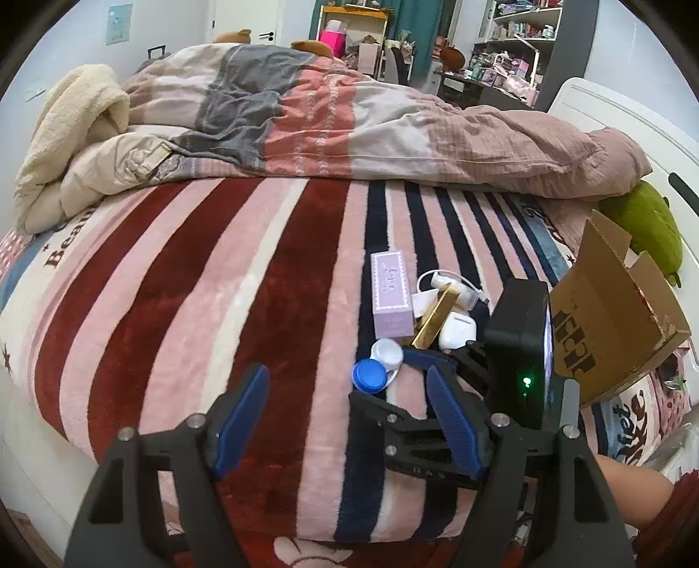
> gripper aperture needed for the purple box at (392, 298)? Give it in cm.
3.7
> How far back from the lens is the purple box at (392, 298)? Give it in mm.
254
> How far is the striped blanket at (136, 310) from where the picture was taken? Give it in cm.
22.2
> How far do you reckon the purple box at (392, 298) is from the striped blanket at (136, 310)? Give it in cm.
27.1
